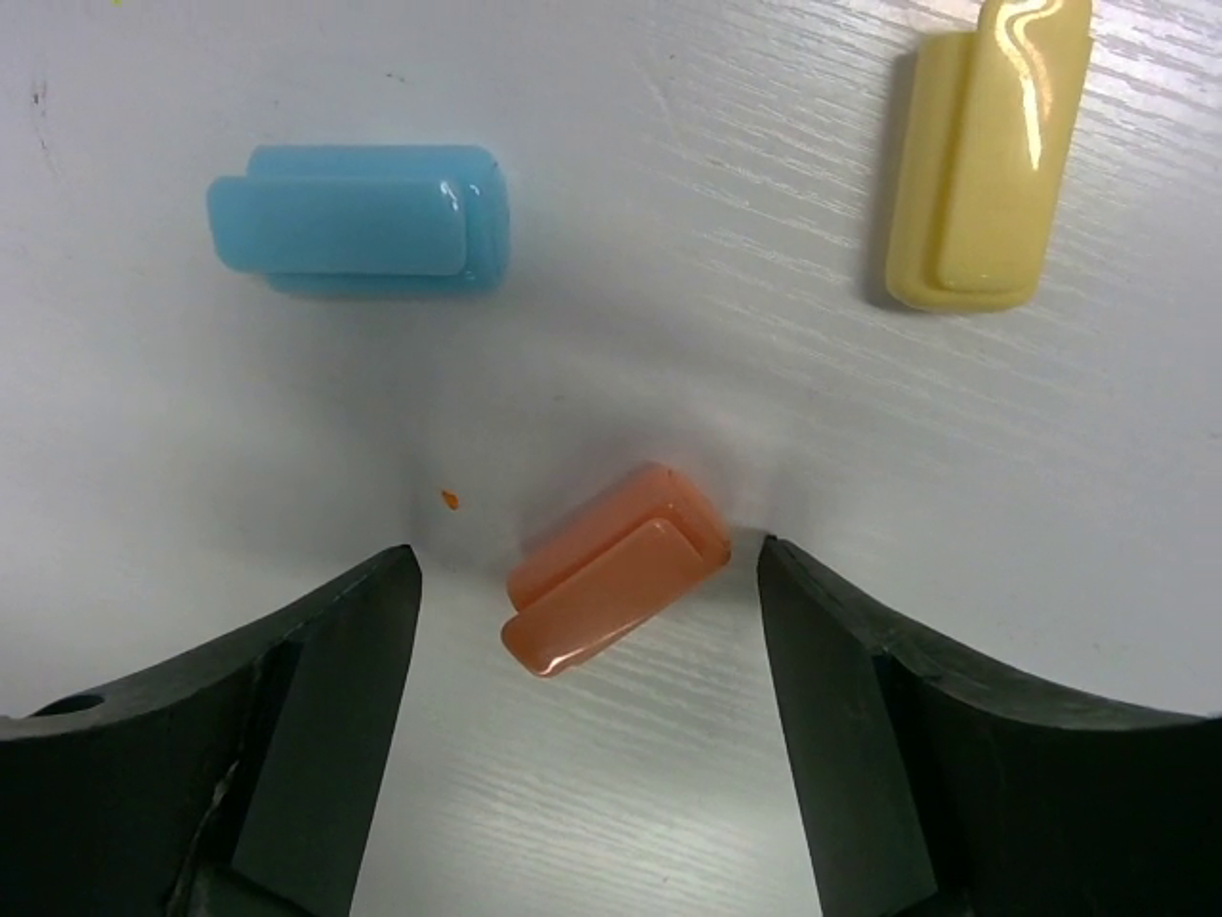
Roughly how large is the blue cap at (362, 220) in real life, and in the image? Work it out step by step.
Physical size ≈ 4.6 cm
Opposite edges: (209, 220), (508, 220)
Apparent size = 508 − 209 = 299 px
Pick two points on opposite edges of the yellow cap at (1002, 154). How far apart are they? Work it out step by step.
Physical size ≈ 2.4 cm
Opposite edges: (902, 133), (1064, 168)
Apparent size = √((1064 − 902)² + (168 − 133)²) = 166 px
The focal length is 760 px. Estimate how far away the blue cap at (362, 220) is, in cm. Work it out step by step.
Distance from the camera = focal length × physical size ÷ apparent size = 760 × 4.6 ÷ 299 = 11.7 cm
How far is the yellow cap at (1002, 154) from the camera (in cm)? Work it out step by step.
Distance from the camera = focal length × physical size ÷ apparent size = 760 × 2.4 ÷ 166 = 11.0 cm
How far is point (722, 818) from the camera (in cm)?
17.5
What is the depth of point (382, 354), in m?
0.139
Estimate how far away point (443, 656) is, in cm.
16.2
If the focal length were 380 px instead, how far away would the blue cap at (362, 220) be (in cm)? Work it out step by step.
Distance from the camera = focal length × physical size ÷ apparent size = 380 × 4.6 ÷ 299 = 5.8 cm
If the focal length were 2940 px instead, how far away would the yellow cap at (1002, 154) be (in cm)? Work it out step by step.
Distance from the camera = focal length × physical size ÷ apparent size = 2940 × 2.4 ÷ 166 = 42.5 cm
